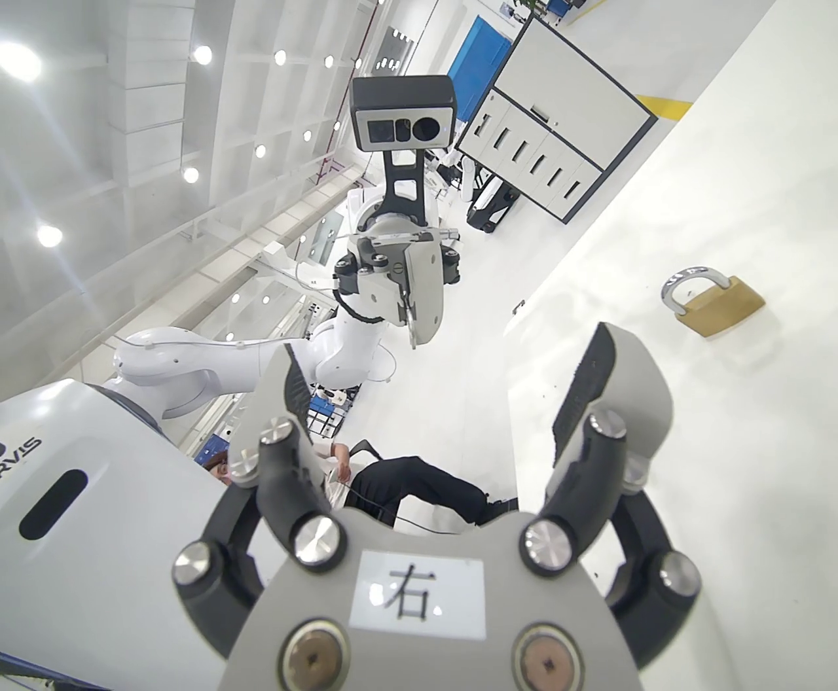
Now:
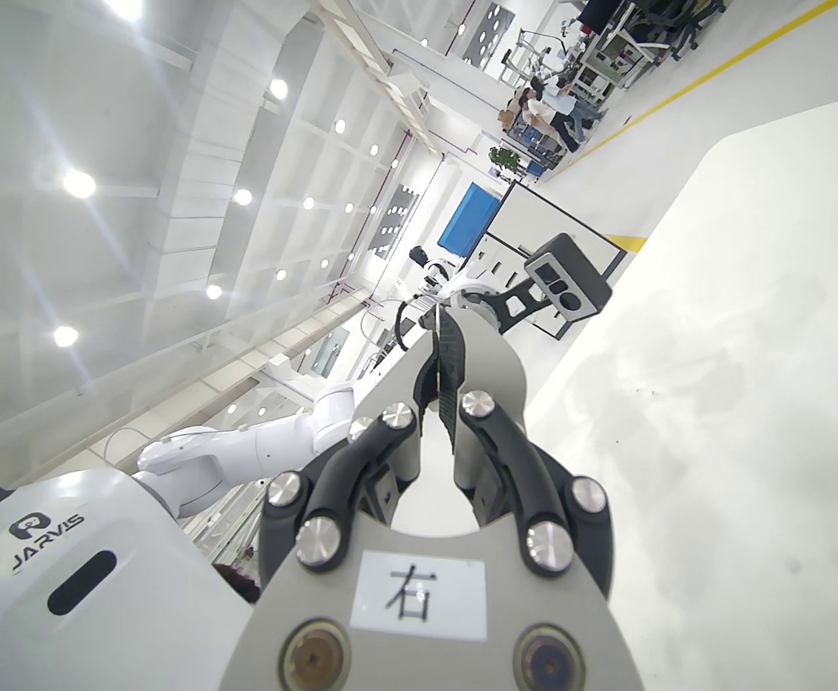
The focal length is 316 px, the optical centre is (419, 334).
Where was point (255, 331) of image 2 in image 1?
[244, 219]
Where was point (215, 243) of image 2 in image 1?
[180, 116]
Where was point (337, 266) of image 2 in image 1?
[322, 138]
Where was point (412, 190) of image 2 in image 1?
[404, 34]
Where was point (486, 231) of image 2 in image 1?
[492, 86]
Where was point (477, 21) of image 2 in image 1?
out of view
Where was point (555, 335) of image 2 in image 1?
[562, 218]
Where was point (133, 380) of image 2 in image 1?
[128, 277]
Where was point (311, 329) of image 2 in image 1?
[303, 214]
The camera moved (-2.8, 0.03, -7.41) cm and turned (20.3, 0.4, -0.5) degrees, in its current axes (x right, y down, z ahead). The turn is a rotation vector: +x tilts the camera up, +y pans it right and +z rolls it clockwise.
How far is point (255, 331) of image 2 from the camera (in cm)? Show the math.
In image 1: (244, 219)
Lens distortion: small
With the camera's turn undone = (244, 219) rotated by (-20.3, -0.4, 0.5) degrees = (252, 334)
Shift in x = 252 - 255 = -3 px, too small to triangulate
Depth by eye ≈ 481.3 cm
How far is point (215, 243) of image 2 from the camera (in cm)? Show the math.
In image 1: (180, 116)
Lens distortion: too large to triangulate
Depth by eye ≈ 343.4 cm
